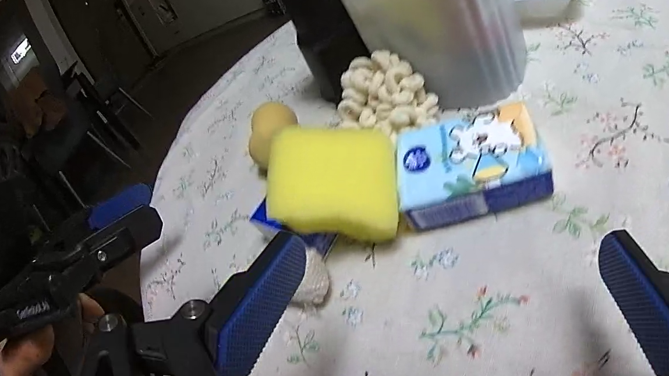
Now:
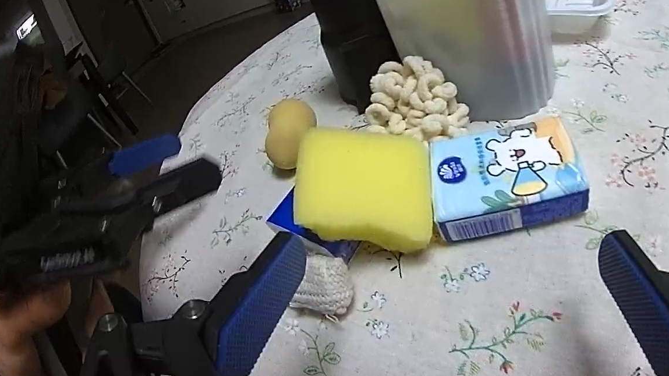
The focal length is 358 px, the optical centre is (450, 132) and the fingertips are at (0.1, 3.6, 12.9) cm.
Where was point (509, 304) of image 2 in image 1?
[476, 289]
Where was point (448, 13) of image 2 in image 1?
[410, 6]
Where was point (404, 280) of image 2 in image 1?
[376, 269]
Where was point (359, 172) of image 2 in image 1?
[326, 167]
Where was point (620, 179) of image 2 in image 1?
[589, 160]
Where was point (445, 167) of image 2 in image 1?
[410, 157]
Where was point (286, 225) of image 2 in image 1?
[265, 222]
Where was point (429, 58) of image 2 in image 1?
[397, 51]
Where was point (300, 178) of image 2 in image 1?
[272, 177]
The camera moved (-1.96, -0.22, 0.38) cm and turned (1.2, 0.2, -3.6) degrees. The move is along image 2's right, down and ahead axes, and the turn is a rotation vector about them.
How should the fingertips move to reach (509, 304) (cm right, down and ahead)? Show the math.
In image 1: (476, 289)
Lens distortion: too large to triangulate
Depth by eye ≈ 14.5 cm
Right of the camera ≈ 2.6 cm
Down from the camera ≈ 7.7 cm
Offset = (right, down, depth) - fingertips = (2.6, 7.7, 14.5) - (0.1, 3.6, 12.9) = (2.5, 4.1, 1.6) cm
Between the fingers? no
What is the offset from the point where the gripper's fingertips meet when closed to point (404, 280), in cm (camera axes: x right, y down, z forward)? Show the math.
In image 1: (376, 269)
Lens distortion: small
With the camera's turn undone = (376, 269) rotated by (-1.2, -0.2, 3.6) degrees = (365, 273)
Parallax in x = 365 - 404 = -39 px
Pixels from centre = 365 - 450 = -85 px
Depth = (focal length × move right - pixels from centre × move ahead) / parallax = (358 × (-1.96) - (-85) × 0.38) / (-39) = (-701.68 - (-32.3)) / (-39) = -669.38 / (-39) = 17.2 cm
Right of the camera ≈ -2.4 cm
Down from the camera ≈ 7.6 cm
Offset = (right, down, depth) - fingertips = (-2.4, 7.6, 17.2) - (0.1, 3.6, 12.9) = (-2.5, 4.0, 4.3) cm
Between the fingers? no
